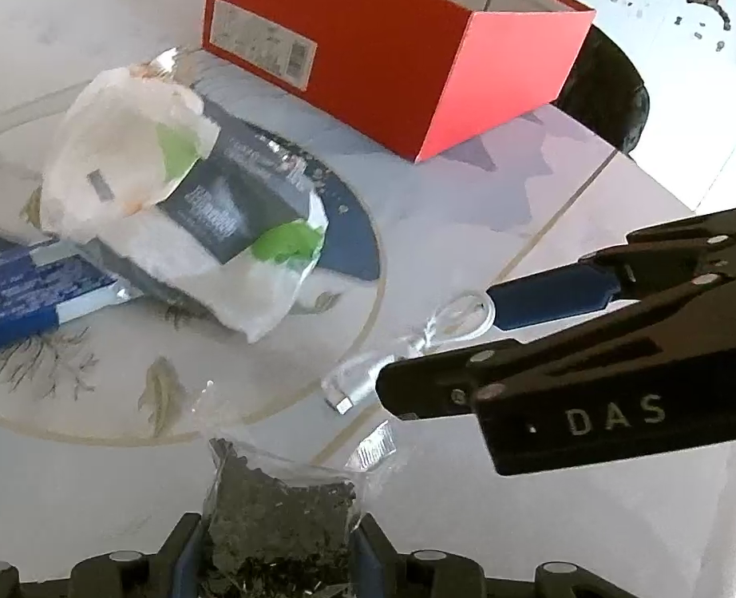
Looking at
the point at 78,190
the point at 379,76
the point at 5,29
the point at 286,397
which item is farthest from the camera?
the point at 5,29

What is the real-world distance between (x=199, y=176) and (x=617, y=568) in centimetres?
23.3

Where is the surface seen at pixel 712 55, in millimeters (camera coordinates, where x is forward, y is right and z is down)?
(1605, 1145, -829)

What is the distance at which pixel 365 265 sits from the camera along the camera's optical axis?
0.302 m

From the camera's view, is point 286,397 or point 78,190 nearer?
point 78,190

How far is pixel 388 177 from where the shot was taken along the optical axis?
1.199 feet

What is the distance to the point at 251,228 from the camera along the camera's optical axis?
0.226 metres

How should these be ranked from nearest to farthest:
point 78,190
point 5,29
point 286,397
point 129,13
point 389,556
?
point 389,556 → point 78,190 → point 286,397 → point 5,29 → point 129,13

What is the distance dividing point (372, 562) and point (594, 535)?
0.165 m

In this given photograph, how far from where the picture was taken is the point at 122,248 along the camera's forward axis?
21.0 cm

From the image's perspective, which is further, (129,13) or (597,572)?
(129,13)

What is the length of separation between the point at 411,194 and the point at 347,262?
3.29 inches

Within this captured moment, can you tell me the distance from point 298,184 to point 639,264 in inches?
5.10

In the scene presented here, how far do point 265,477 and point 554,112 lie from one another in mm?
511

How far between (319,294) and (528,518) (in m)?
0.138

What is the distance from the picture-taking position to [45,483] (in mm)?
180

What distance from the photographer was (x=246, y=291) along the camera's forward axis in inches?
9.31

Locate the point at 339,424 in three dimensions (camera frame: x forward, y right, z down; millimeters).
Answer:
(233, -11, 49)

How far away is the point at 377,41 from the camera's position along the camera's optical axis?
0.354m

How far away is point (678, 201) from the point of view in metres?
0.500

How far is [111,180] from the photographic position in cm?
20.2

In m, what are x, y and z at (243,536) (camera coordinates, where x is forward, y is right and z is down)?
(0.125, -0.028, 0.054)

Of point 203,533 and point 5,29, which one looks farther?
point 5,29
